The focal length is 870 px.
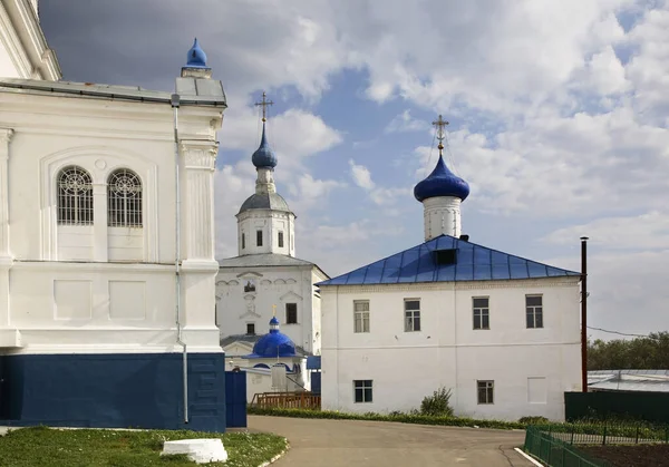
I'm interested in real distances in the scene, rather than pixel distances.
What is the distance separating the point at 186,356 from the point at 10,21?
8701mm

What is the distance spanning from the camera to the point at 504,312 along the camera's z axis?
29.3 m

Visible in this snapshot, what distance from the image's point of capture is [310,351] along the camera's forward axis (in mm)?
56375

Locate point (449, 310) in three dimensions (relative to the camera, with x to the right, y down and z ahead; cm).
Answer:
(392, 261, 2955)

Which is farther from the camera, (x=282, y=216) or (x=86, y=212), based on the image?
(x=282, y=216)

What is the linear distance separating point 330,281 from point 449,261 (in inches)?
167

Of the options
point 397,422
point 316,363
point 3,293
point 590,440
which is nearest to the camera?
point 3,293

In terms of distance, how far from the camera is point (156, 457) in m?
12.6

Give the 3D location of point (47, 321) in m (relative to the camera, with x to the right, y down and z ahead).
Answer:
(-5.18, 1.59, 15.70)

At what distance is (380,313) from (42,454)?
18.5m

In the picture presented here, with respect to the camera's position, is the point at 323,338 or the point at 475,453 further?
the point at 323,338

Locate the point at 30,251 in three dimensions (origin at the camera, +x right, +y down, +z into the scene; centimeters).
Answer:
(-549, 32, 1573)

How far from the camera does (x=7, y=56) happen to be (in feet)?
62.2

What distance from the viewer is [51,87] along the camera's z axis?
16062mm

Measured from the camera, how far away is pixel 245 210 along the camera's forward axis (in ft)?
194

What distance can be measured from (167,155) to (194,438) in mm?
5458

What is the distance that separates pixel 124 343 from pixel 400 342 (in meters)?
15.1

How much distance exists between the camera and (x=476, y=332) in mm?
29312

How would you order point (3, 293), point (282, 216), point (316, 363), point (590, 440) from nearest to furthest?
point (3, 293), point (590, 440), point (316, 363), point (282, 216)

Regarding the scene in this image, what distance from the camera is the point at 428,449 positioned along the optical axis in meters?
17.2

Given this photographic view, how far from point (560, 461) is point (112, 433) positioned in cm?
741

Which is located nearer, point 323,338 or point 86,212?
point 86,212

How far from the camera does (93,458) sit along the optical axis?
12227mm
